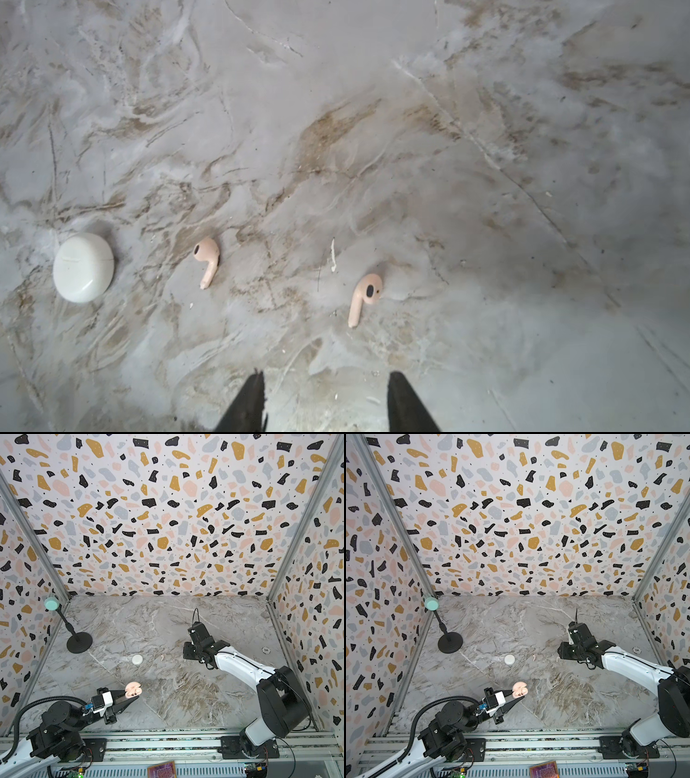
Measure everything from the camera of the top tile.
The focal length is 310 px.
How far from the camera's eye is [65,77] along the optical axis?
27.2cm

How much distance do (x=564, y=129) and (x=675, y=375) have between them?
0.377 ft

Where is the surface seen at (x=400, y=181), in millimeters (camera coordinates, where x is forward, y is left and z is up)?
(187, -32, 20)

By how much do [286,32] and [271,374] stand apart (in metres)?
0.216

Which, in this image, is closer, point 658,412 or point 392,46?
point 658,412

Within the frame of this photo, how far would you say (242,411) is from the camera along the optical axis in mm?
76

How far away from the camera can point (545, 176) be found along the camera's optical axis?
0.553 ft

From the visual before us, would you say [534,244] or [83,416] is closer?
[534,244]

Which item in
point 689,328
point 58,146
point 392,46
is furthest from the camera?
point 58,146

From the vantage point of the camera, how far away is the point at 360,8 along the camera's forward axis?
203mm

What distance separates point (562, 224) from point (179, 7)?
304mm

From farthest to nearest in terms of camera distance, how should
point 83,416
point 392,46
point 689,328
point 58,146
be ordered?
point 58,146, point 83,416, point 392,46, point 689,328

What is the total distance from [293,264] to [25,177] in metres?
0.286

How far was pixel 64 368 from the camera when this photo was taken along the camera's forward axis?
24.2 centimetres

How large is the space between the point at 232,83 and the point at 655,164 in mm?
250

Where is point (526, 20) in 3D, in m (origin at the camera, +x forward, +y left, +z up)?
(0.177, -0.099, 0.101)

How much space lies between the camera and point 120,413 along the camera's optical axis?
0.224 m

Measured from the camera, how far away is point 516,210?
0.170 meters

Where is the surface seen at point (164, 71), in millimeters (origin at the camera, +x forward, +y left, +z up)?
(242, 146, 109)

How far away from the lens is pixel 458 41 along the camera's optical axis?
0.610 ft

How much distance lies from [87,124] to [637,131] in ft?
1.256

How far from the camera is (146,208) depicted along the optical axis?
234mm

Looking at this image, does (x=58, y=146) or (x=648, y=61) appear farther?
(x=58, y=146)
